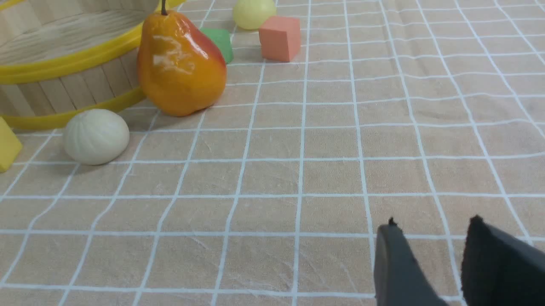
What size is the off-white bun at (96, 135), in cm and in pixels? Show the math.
Physical size ~ 4.9 cm
Edges: (96, 109), (96, 165)
Size in pixels = 165 - 109 = 56 px
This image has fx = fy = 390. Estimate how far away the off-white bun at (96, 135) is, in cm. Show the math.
Depth = focal length * physical size / size in pixels = 390 * 4.9 / 56 = 34.1 cm
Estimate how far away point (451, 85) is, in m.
0.377
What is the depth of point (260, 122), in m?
0.366
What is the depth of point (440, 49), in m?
0.428
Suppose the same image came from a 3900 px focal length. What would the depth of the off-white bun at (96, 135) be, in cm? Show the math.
Depth = focal length * physical size / size in pixels = 3900 * 4.9 / 56 = 341.2 cm
